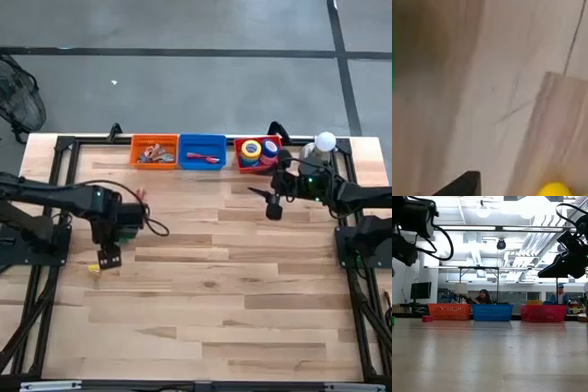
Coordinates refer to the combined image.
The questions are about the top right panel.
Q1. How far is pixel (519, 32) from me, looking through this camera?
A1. approx. 15 cm

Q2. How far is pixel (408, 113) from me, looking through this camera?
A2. approx. 16 cm

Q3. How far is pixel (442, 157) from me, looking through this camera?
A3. approx. 17 cm

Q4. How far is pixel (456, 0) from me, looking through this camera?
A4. approx. 14 cm

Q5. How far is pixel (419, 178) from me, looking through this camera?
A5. approx. 17 cm

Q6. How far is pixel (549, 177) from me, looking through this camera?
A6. approx. 18 cm

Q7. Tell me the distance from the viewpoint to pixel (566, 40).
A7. approx. 15 cm

